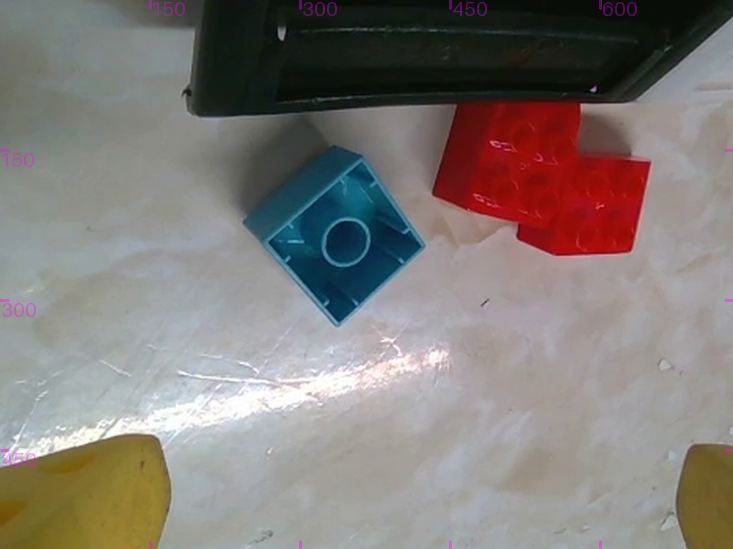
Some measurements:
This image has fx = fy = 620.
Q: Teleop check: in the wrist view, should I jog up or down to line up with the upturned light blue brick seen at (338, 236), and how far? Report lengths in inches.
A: Up by 0.2 in.
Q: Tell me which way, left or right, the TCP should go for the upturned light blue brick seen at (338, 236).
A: Left.
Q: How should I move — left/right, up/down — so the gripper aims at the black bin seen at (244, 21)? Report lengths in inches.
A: Left by 1.2 in and up by 2.4 in.
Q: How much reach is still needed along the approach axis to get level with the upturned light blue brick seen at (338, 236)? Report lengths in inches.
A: Around 2.9 in.
